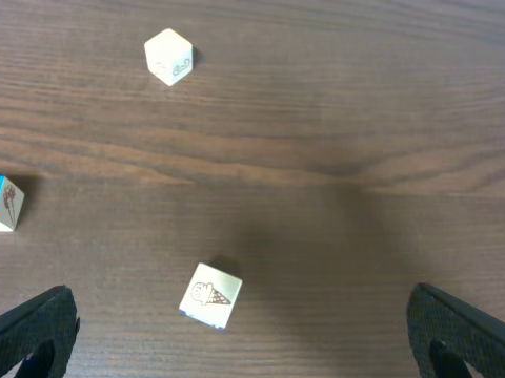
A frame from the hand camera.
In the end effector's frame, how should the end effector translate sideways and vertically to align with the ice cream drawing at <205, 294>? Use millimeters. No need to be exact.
left by 19 mm, down by 74 mm
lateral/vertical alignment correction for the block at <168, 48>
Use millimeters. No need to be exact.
left by 59 mm, up by 59 mm
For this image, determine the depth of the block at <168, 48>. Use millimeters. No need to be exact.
289 mm
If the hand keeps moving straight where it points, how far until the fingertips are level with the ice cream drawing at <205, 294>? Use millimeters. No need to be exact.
90 mm
